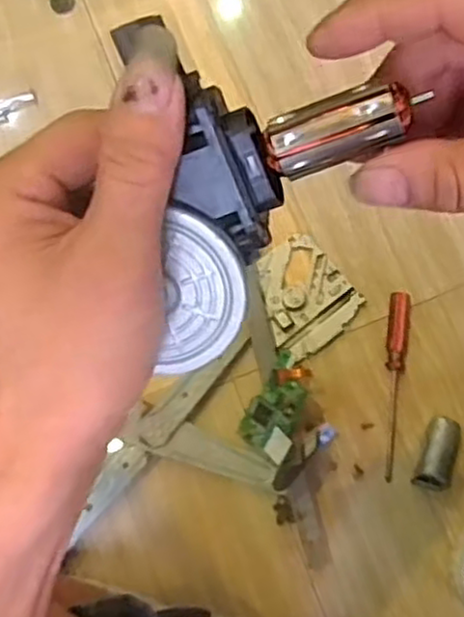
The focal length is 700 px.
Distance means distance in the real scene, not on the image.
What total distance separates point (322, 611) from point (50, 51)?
678 mm

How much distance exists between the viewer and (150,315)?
22.9cm

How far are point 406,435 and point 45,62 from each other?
1.921 ft

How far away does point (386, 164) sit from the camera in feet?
0.72

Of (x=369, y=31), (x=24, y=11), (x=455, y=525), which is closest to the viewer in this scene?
(x=369, y=31)

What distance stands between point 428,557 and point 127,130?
599mm

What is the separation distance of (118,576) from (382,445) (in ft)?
0.94

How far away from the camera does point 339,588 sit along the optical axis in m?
0.68

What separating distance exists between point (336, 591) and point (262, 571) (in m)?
0.07

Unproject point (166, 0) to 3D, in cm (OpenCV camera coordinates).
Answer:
(-7.6, -36.7, 83.3)

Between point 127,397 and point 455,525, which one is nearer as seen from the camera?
point 127,397

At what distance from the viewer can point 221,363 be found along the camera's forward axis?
0.71 meters

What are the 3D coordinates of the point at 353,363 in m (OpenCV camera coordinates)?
(0.128, 0.057, 0.722)

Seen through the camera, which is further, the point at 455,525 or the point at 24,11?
the point at 24,11

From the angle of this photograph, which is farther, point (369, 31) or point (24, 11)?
point (24, 11)

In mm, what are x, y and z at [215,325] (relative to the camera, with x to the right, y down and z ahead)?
(-5, 6, 247)

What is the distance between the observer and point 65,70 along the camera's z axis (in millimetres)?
829

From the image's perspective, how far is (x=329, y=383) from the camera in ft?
2.36

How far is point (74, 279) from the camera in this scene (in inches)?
8.34

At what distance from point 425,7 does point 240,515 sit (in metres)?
0.58

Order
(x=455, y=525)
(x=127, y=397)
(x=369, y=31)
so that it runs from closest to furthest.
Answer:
(x=369, y=31) → (x=127, y=397) → (x=455, y=525)

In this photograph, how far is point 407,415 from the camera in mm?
715

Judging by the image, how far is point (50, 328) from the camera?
0.726ft
